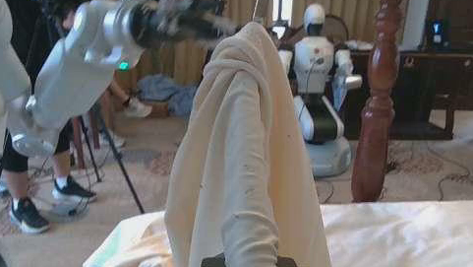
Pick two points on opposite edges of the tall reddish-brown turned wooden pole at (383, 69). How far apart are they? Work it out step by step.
Real size ≈ 7.6 cm
Opposite edges: (369, 68), (397, 71)
Size in pixels = sqrt((397 - 369)^2 + (71 - 68)^2) = 28 px
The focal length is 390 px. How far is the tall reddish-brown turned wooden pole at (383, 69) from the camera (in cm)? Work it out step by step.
Distance = focal length * real size / size in pixels = 390 * 7.6 / 28 = 105.9 cm
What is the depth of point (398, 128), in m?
3.747
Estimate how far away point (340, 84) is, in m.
2.842
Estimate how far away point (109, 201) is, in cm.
235.2
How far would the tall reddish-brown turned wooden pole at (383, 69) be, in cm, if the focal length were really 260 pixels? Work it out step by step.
Distance = focal length * real size / size in pixels = 260 * 7.6 / 28 = 70.6 cm
